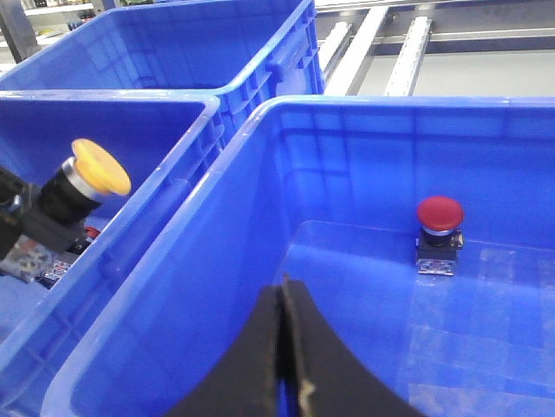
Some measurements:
If the gripper is at the image centre, which way, right or left, must it move in the image to reach the yellow button at (97, 167)? Answer: Left
Coming at the yellow button at (97, 167) from the side opposite the red button at (440, 213): is that the left or right in the camera image? Answer: Left
Would rotating the camera to the right push the red button at (440, 213) further from the centre of view? Answer: No
With equal real widths, which would appear narrower in the image: the yellow button at (97, 167) or the red button at (440, 213)? Answer: The red button
